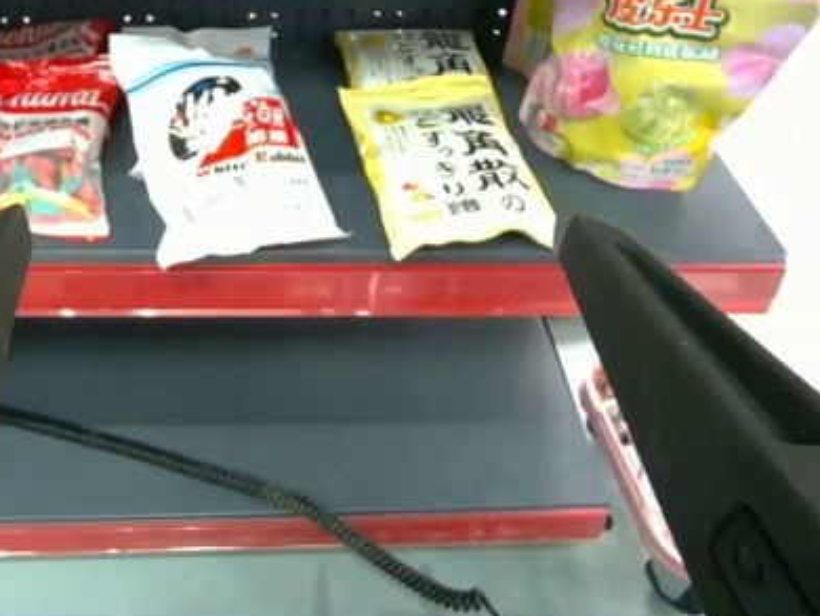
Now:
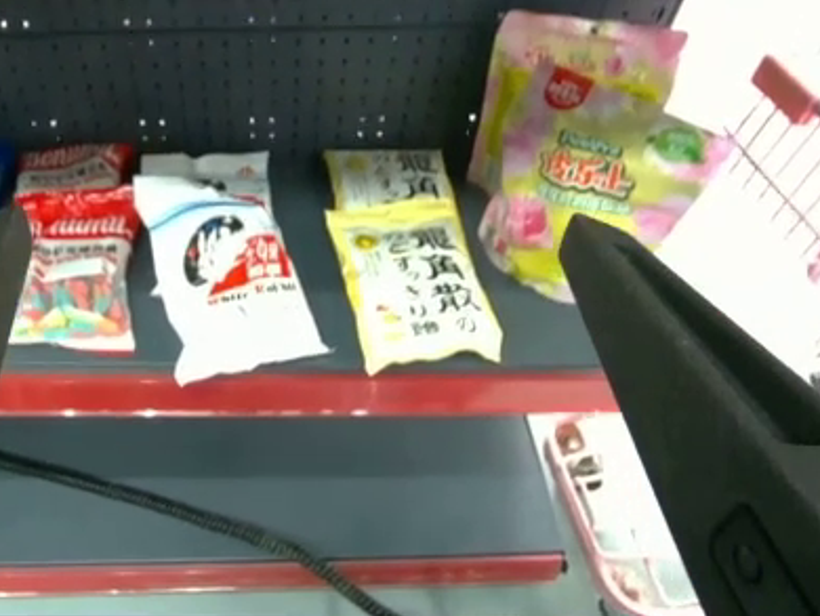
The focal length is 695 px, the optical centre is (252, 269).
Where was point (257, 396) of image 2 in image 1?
[258, 289]
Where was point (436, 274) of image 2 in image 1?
[473, 149]
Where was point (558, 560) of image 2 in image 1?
[602, 514]
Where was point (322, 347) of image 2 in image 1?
[337, 231]
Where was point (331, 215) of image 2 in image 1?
[345, 93]
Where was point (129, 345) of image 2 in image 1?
[102, 231]
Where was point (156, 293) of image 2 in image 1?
[136, 171]
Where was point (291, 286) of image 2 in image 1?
[299, 158]
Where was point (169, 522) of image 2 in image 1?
[158, 472]
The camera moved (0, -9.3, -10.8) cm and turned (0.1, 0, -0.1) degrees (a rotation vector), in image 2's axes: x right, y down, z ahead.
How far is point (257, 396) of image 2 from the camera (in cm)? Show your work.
In image 1: (258, 289)
Lens distortion: small
With the camera's turn undone = (258, 289) rotated by (-0.1, 0, 0.1) degrees = (258, 290)
Shift in y = 290 - 396 = -106 px
Pixels from centre = 290 - 269 = 21 px
Depth = (focal length · move down - pixels from centre · move ahead) / shift = (695 · (-9.3) - 21 · (-10.8)) / (-106) = (-6463.5 - (-226.8)) / (-106) = -6236.7 / (-106) = 58.8 cm
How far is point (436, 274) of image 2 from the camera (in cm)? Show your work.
In image 1: (473, 149)
Lens distortion: small
With the camera's turn undone = (473, 149) rotated by (-0.1, 0, 0.1) degrees = (473, 151)
Shift in y = 151 - 274 = -123 px
Pixels from centre = 151 - 269 = -118 px
Depth = (focal length · move down - pixels from centre · move ahead) / shift = (695 · (-9.3) - (-118) · (-10.8)) / (-123) = (-6463.5 - 1274.4) / (-123) = -7737.9 / (-123) = 62.9 cm
